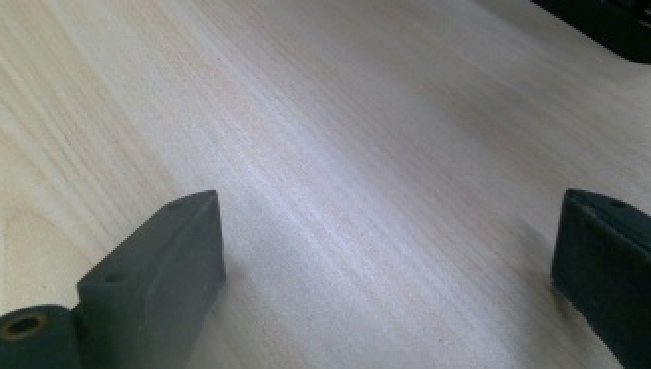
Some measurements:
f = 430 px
- For this image, determine the depth of the spot at pixel [102, 229].
A. 113 millimetres
B. 60 millimetres
- A. 113 millimetres
- For the spot at pixel [517, 149] and the spot at pixel [88, 62], whose distance to the camera is larger?
A. the spot at pixel [517, 149]
B. the spot at pixel [88, 62]
- B. the spot at pixel [88, 62]
- In this picture, how far from the camera is the spot at pixel [274, 250]?
A. 107 millimetres
B. 62 millimetres
C. 318 millimetres
D. 184 millimetres
- A. 107 millimetres
- What distance is the spot at pixel [503, 102] from the camera at?
A. 82 millimetres
B. 125 millimetres
- B. 125 millimetres
- how far apart the spot at pixel [517, 149] and the spot at pixel [88, 62]
A. 277 millimetres
B. 1159 millimetres
C. 566 millimetres
D. 135 millimetres
- D. 135 millimetres
- Which one is farther, camera-wise: the spot at pixel [177, 72] or the spot at pixel [302, 197]?
A. the spot at pixel [177, 72]
B. the spot at pixel [302, 197]
- A. the spot at pixel [177, 72]
- The spot at pixel [302, 197] is how far from the spot at pixel [274, 250]?
- 16 millimetres
- For the log: distance between the spot at pixel [177, 72] and the spot at pixel [102, 229]?
A. 12 millimetres
B. 115 millimetres
C. 54 millimetres
D. 26 millimetres
- C. 54 millimetres
